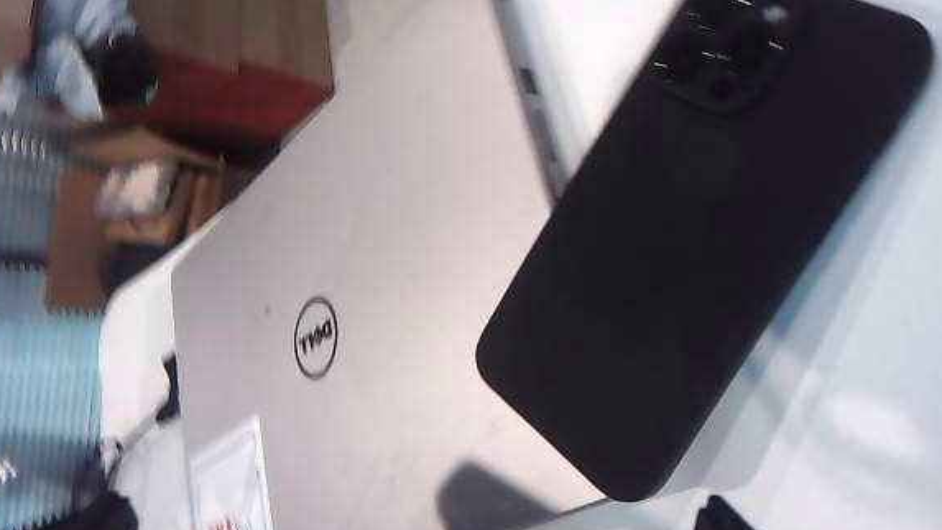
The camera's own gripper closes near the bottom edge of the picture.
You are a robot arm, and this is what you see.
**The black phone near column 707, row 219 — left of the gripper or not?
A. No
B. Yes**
A

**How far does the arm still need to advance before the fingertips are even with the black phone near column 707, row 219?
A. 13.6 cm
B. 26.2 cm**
A

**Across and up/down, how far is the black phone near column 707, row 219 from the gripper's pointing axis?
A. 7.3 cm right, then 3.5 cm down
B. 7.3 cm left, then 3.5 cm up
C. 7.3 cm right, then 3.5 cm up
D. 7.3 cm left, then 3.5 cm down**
A

